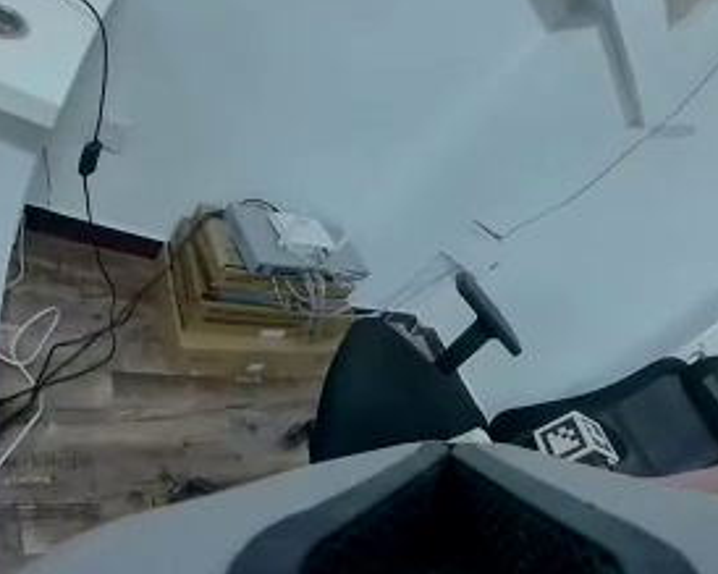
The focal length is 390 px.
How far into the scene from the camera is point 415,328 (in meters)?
1.959

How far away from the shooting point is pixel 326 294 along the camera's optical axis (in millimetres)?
1150

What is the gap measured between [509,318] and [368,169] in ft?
2.987

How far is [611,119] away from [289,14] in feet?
4.039

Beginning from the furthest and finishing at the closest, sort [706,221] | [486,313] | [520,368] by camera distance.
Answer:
[520,368] → [706,221] → [486,313]

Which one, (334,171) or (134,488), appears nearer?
(134,488)

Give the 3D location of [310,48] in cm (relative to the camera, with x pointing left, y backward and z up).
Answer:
(13.1, -84.1, 55.0)

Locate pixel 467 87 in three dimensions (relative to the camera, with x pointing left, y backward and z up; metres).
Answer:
(-0.310, -1.062, 0.598)

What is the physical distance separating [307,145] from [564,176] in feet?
3.425

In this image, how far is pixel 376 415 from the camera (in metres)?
0.631

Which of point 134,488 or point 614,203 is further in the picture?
point 614,203

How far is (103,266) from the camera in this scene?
1.052 meters

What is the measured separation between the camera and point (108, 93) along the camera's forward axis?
0.769 m

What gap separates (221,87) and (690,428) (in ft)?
4.432

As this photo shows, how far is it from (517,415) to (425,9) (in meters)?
1.041

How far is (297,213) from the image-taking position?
124.3cm

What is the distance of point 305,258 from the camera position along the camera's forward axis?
1.060 meters

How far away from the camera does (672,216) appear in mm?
1209

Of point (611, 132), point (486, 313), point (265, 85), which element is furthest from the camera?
point (611, 132)

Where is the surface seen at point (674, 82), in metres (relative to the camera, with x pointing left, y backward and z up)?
(-1.184, -1.090, 0.784)

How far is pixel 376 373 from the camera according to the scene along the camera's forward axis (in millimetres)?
689

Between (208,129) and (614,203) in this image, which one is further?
(614,203)

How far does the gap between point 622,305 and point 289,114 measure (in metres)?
1.350
